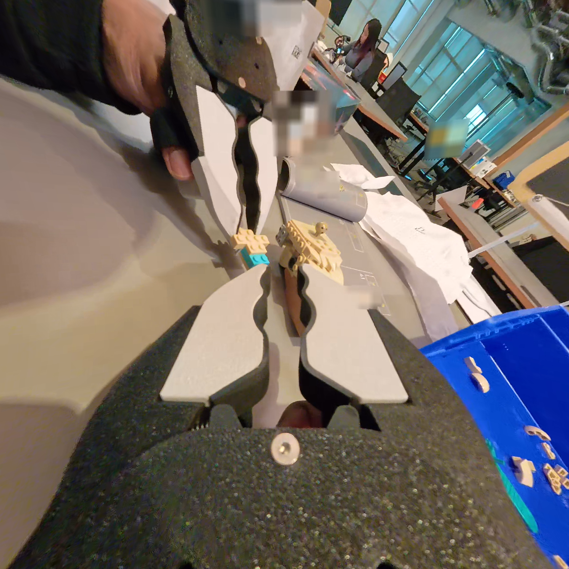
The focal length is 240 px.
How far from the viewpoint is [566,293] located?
177.8cm

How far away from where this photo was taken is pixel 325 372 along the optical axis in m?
0.07

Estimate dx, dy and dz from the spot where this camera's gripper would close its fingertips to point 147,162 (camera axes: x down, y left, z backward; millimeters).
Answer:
(-101, 125, -74)

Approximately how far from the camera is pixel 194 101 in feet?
0.47

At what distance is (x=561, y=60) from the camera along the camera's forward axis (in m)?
4.08

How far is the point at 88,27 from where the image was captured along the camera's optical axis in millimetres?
159

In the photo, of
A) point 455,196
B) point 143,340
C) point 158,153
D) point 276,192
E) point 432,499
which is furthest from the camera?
point 455,196

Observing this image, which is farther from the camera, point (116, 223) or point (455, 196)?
point (455, 196)

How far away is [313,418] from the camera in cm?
10.3

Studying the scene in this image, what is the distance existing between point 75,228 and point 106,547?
17.5 centimetres

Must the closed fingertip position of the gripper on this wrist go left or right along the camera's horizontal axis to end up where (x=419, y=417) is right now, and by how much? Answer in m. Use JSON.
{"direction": "right", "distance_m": 0.034}

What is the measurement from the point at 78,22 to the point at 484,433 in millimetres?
484

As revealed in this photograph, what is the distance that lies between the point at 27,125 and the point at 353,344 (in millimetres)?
270

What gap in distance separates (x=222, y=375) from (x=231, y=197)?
0.13 m

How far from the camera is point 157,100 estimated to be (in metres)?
0.16

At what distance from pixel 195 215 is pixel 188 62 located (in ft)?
0.34

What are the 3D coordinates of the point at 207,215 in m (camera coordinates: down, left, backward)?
(-0.063, 0.071, -0.220)

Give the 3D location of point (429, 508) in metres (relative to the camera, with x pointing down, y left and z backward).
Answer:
(0.040, -0.026, -0.042)

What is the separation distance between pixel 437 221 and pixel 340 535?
4.74 metres

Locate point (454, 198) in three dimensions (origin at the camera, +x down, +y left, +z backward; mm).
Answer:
(-1267, -2497, -3513)

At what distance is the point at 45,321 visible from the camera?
4.78 inches

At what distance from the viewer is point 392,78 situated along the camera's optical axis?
319.4 centimetres

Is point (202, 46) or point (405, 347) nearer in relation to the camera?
point (405, 347)

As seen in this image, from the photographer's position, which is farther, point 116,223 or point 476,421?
point 476,421

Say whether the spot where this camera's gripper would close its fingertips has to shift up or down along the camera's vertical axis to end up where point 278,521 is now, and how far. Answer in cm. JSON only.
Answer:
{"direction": "down", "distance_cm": 5.0}

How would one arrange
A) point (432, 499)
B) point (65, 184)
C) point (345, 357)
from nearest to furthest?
1. point (432, 499)
2. point (345, 357)
3. point (65, 184)

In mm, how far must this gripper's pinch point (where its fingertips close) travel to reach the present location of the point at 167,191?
143
